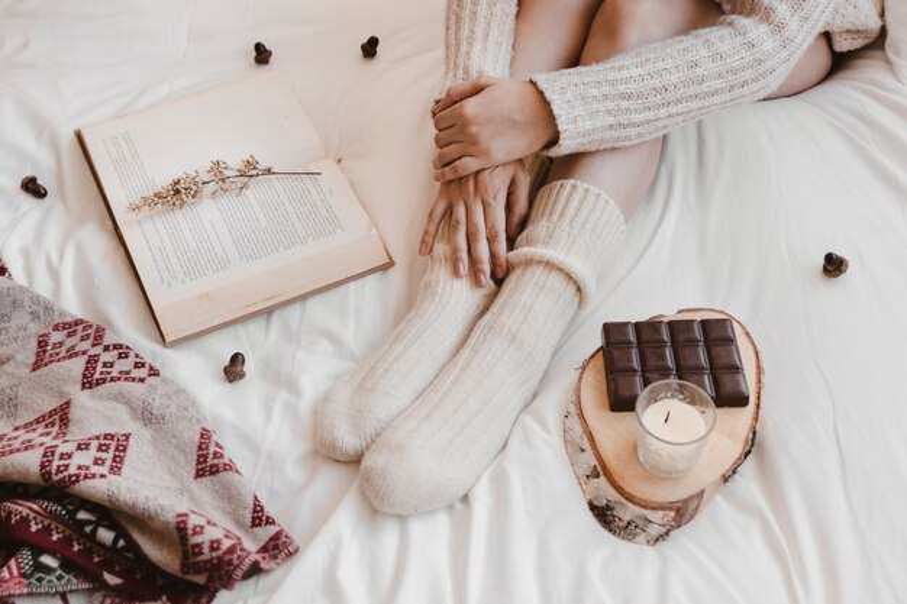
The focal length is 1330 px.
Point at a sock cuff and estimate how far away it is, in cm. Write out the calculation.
Location: (570, 231)
Edge pixels: (545, 262), (600, 190)
Span in the image = √((600 - 545)² + (262 - 190)²) = 91 px
Actual span ≈ 8.2 cm
Distance = focal length · actual span / span in the image = 1330 · 8.2 / 91 = 119.8 cm
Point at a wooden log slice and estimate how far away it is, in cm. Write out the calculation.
Location: (622, 465)
Edge pixels: (587, 500), (761, 370)
Span in the image = √((761 - 587)² + (500 - 370)²) = 217 px
Actual span ≈ 17.5 cm
Distance = focal length · actual span / span in the image = 1330 · 17.5 / 217 = 107.3 cm
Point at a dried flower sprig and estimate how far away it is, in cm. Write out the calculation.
Location: (202, 180)
Edge pixels: (126, 206), (320, 173)
Span in the image = √((320 - 126)² + (206 - 173)²) = 197 px
Actual span ≈ 19.1 cm
Distance = focal length · actual span / span in the image = 1330 · 19.1 / 197 = 128.9 cm
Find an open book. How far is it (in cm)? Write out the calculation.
Location: (232, 226)
Edge pixels: (76, 133), (386, 267)
Span in the image = √((386 - 76)² + (267 - 133)²) = 338 px
Actual span ≈ 32.2 cm
Distance = focal length · actual span / span in the image = 1330 · 32.2 / 338 = 126.7 cm
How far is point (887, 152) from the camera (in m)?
1.253
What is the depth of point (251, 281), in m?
1.223
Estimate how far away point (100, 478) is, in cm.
103.4
